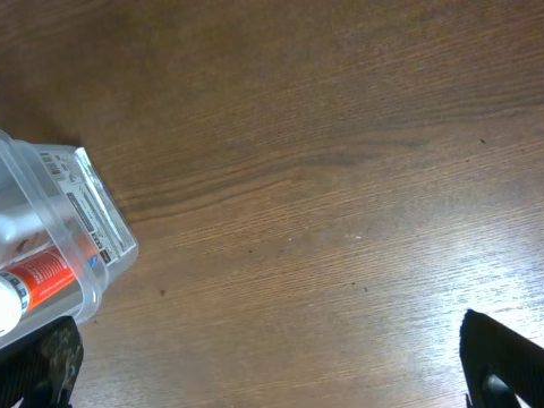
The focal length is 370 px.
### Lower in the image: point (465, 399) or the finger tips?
point (465, 399)

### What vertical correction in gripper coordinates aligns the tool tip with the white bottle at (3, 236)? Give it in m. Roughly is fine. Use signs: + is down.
0.04

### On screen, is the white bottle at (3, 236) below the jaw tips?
no

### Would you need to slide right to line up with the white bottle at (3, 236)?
no

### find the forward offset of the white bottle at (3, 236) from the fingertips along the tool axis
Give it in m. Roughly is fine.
0.12

